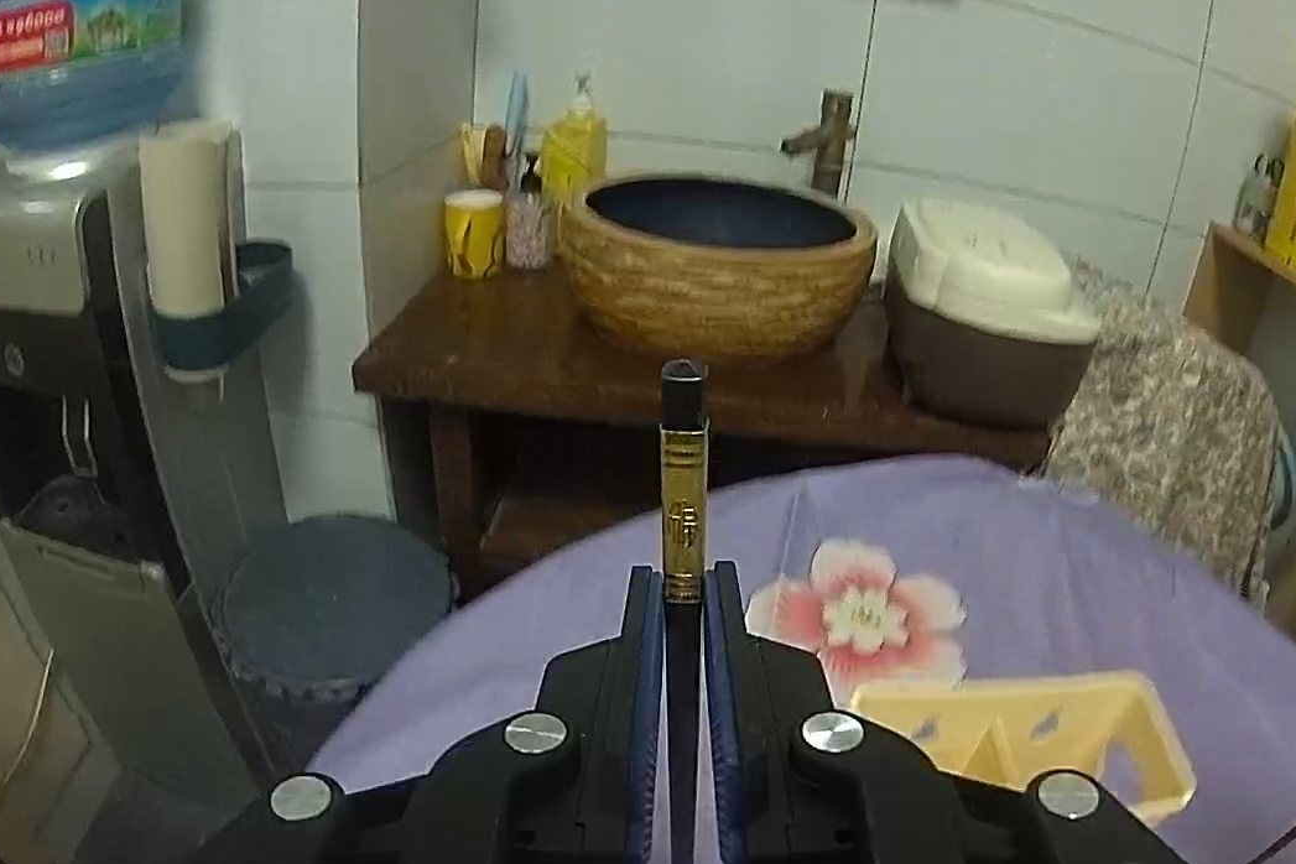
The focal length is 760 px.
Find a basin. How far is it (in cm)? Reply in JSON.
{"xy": [721, 276], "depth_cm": 75.8}
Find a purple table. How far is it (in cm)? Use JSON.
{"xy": [1117, 555], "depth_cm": 57.6}
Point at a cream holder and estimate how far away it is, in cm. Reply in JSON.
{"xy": [1030, 734], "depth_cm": 29.0}
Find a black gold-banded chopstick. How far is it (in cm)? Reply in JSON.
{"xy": [683, 480], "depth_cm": 11.4}
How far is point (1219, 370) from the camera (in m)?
0.75
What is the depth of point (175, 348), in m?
0.61
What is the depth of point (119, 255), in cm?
54.6
